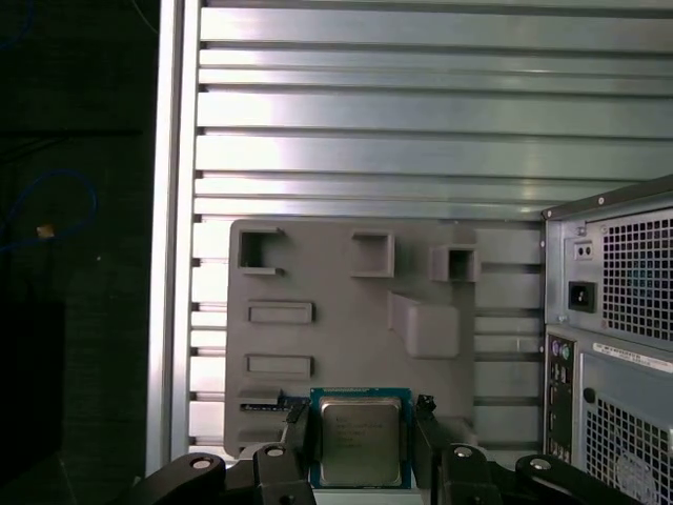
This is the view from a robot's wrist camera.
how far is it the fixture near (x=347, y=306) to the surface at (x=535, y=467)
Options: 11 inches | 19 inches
11 inches

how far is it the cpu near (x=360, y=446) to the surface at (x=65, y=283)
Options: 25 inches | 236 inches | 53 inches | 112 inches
53 inches

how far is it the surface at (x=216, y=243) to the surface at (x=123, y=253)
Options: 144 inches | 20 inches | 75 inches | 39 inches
39 inches

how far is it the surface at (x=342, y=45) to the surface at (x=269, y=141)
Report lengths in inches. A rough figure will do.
4 inches

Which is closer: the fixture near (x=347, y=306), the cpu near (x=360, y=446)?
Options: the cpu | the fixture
the cpu

